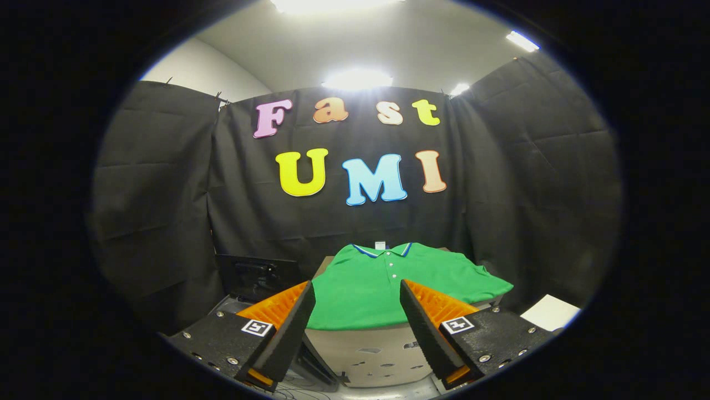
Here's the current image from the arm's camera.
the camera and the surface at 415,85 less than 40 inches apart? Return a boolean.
False
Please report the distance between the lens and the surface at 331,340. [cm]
Approx. 24.8 centimetres
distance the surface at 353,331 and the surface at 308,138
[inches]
Approx. 44.3 inches
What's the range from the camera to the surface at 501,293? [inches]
Approx. 8.3 inches
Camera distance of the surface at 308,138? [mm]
Approx. 1031 millimetres
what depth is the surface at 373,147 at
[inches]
Approx. 40.2 inches
